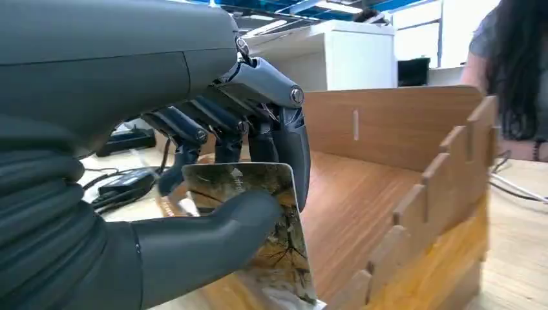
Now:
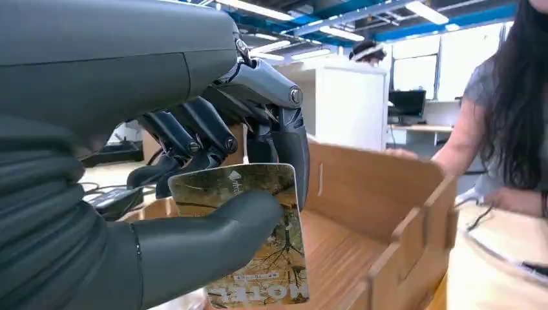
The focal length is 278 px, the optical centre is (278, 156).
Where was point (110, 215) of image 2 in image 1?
[134, 192]
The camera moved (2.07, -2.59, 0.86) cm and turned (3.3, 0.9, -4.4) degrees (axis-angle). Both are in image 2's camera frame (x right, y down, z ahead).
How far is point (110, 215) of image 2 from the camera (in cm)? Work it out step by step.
Match in image 1: (134, 192)
Lens distortion: small
With the camera's turn undone = (134, 192) rotated by (-3.3, -0.9, 4.4) degrees = (124, 197)
Disparity in y = 197 − 215 = -18 px
Pixels from centre = 197 − 156 = 41 px
Depth = (focal length × move down − pixels from centre × move ahead) ÷ disparity = (278 × (-2.59) − 41 × 0.86) ÷ (-18) = (-720.02 − 35.26) ÷ (-18) = -755.28 ÷ (-18) = 42.0 cm
